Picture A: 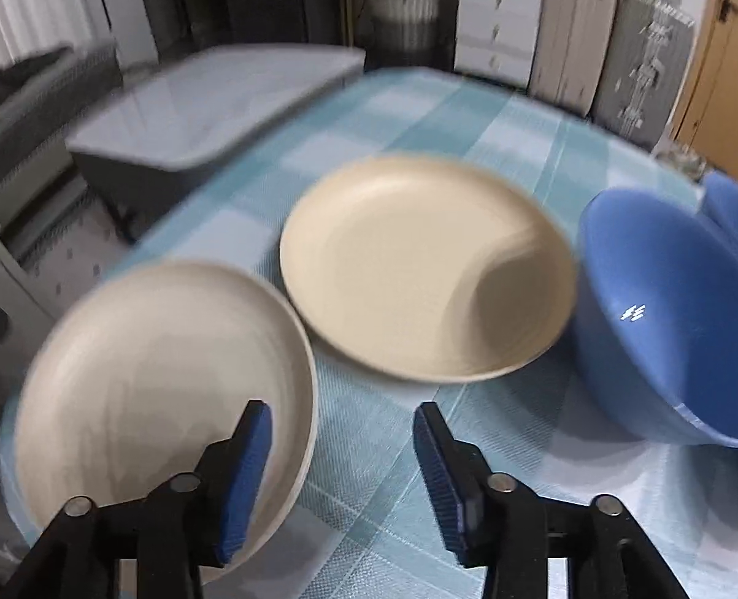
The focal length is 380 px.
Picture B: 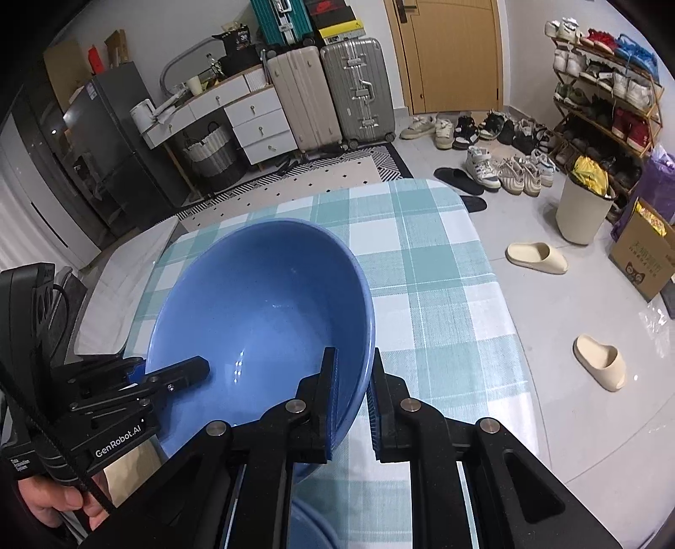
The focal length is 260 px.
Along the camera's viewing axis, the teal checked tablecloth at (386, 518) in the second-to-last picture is 163 mm out.
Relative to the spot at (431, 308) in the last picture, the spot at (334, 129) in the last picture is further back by 1088 mm.
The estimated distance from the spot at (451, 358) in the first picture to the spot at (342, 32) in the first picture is 2080 mm.
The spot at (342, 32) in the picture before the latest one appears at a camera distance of 1663 mm.
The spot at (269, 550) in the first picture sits 150 mm from the camera.
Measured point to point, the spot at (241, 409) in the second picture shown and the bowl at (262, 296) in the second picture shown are 90 mm apart.
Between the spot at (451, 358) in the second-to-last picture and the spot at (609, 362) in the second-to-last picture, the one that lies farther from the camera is the spot at (451, 358) in the second-to-last picture.
